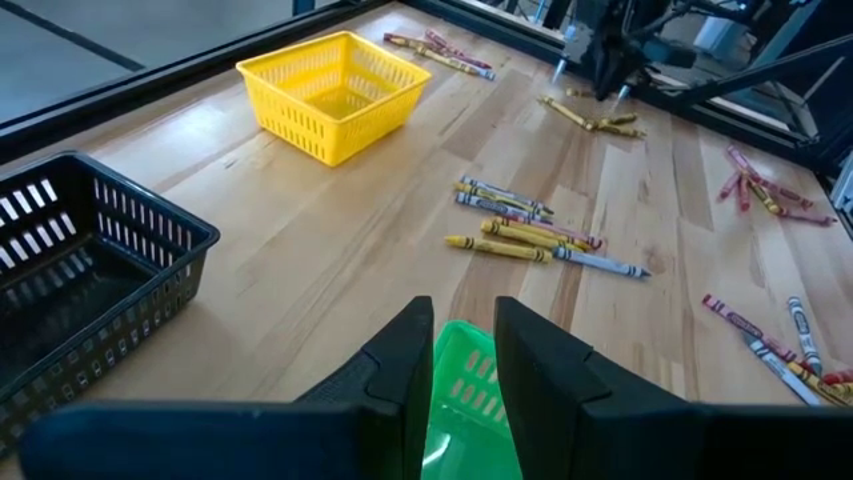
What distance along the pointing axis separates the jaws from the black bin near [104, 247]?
15.4 cm.
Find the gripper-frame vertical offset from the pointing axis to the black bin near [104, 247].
For the arm to point straight at the black bin near [104, 247], its up/down shift in the tool frame is 3.8 cm down.
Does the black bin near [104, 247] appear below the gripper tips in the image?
No.
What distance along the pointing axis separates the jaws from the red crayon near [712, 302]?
23.8 cm.
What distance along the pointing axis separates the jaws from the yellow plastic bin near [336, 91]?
39.9 cm.
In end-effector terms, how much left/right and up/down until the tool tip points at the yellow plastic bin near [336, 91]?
Roughly 11.2 cm to the left and 5.1 cm up.
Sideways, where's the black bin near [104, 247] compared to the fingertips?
Estimate: 21.4 cm to the left.
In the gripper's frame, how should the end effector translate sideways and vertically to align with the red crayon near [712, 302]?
Aligning the claw with the red crayon near [712, 302] in gripper coordinates takes 23.6 cm to the right and 12.0 cm down.
